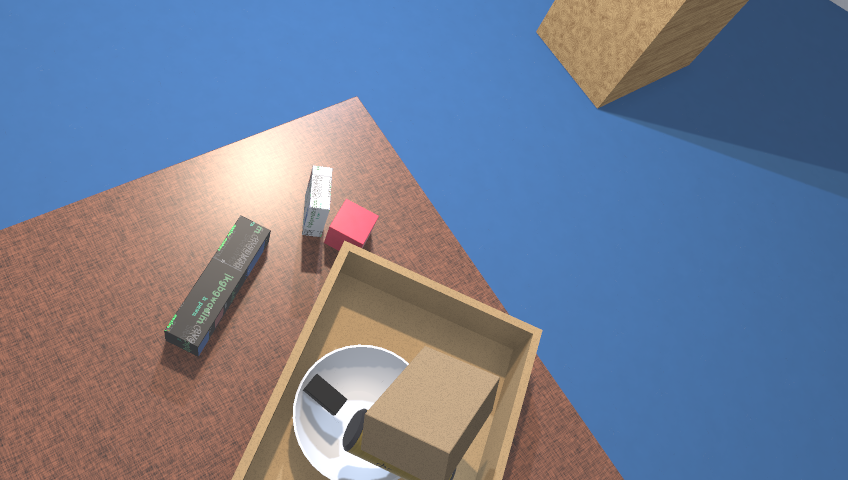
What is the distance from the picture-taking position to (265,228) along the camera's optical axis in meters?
0.953

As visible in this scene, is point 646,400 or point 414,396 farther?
point 646,400

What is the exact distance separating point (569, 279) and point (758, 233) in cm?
83.7

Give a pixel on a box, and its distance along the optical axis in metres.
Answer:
(429, 415), 0.779 metres

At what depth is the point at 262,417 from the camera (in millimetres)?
810

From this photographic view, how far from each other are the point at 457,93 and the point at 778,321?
136.1 centimetres

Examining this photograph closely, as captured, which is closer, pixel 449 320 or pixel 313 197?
pixel 313 197

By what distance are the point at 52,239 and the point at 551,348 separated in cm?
151.6

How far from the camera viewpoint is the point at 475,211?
2.245m

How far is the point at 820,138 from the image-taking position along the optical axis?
2882mm

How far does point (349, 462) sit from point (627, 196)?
1825 millimetres

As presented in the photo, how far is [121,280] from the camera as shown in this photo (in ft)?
2.982

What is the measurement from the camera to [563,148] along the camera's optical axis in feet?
8.095

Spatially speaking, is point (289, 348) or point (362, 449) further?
point (289, 348)

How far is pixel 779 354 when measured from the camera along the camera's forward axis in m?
2.332

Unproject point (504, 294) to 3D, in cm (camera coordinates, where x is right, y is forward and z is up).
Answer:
(24.8, 214.0, -16.8)

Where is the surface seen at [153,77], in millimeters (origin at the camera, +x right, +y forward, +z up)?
(-830, 2133, 499)

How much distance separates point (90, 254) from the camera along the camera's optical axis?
91.3 cm
